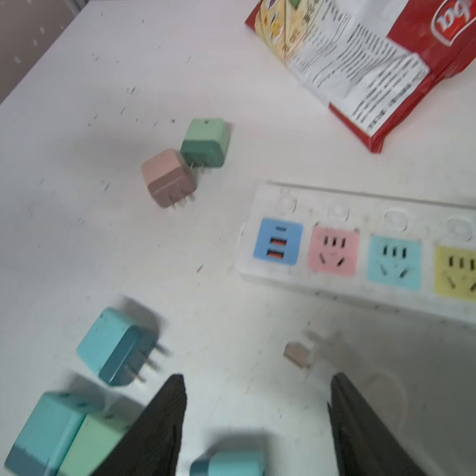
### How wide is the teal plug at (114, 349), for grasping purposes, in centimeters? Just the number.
4.9

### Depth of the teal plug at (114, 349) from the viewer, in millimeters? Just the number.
201

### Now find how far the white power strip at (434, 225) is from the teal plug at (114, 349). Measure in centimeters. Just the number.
25.2

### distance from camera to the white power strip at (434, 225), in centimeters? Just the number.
19.4

